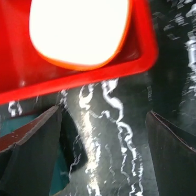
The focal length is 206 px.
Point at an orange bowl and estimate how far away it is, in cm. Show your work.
Position in the image: (78, 14)
Edges: (30, 7), (128, 26)
Apparent size = sqrt((128 - 30)^2 + (26 - 7)^2) = 100 px
Real size: about 10.9 cm
Distance = focal length * real size / apparent size = 206 * 10.9 / 100 = 22.5 cm
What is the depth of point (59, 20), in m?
0.228
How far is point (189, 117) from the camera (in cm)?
27.5
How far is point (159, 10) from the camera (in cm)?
27.7
